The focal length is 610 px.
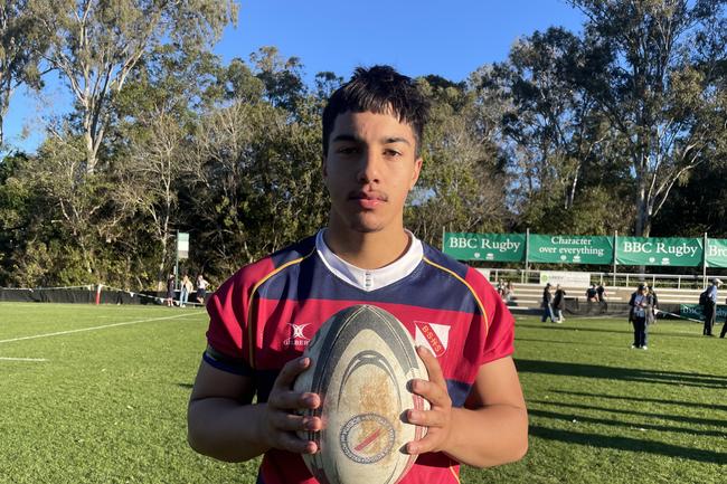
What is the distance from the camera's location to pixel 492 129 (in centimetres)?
4719

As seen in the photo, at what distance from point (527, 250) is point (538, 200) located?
13.8 metres

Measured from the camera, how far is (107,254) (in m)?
36.1

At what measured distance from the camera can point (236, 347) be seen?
1.74m

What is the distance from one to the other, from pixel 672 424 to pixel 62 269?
35.2 meters

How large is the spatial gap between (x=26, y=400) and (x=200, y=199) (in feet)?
97.1

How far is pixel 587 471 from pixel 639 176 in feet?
128

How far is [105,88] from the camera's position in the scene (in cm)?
4078

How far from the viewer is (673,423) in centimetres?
695

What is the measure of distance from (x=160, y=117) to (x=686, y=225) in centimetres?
3598

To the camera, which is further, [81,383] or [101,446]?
[81,383]

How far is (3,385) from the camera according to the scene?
799 cm

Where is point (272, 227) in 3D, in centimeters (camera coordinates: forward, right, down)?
(3450, -514, -82)

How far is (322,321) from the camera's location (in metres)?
1.72

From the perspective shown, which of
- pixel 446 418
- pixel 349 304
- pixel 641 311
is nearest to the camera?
pixel 446 418

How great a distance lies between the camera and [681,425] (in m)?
6.86

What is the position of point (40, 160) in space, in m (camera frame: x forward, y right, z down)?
(36.16, -19.09, -4.83)

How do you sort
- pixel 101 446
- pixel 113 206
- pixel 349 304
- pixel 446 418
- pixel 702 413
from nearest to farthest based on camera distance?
pixel 446 418, pixel 349 304, pixel 101 446, pixel 702 413, pixel 113 206

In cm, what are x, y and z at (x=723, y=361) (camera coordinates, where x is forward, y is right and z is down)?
(1255, 739, 246)

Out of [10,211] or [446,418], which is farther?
[10,211]

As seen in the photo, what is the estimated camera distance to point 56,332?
48.3 ft

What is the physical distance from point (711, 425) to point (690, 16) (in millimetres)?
38411
